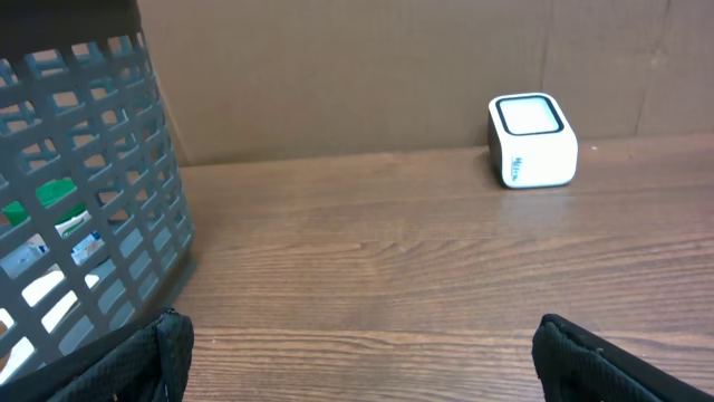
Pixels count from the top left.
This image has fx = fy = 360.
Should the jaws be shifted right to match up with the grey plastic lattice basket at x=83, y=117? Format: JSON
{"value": false}

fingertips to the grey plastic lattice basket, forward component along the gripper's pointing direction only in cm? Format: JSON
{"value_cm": 17.3}

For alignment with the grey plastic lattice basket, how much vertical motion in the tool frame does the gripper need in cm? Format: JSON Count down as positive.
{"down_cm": -1.7}

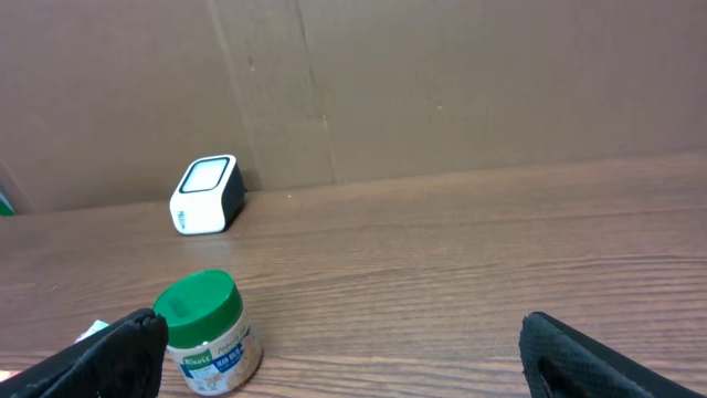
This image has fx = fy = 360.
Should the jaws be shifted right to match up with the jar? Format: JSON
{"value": false}

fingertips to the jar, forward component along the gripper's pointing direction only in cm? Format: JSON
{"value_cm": 12.9}

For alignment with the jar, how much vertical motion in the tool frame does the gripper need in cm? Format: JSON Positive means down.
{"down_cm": 15.0}

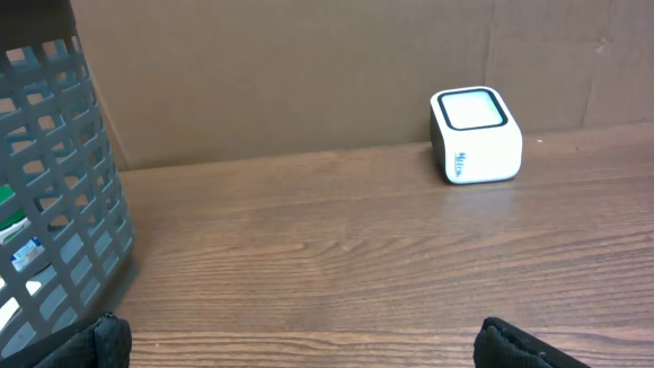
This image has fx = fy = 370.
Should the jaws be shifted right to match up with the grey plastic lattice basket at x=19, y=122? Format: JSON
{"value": false}

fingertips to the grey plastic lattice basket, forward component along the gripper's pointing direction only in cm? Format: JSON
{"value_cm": 17.3}

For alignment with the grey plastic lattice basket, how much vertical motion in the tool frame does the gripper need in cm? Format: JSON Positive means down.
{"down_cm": -1.4}

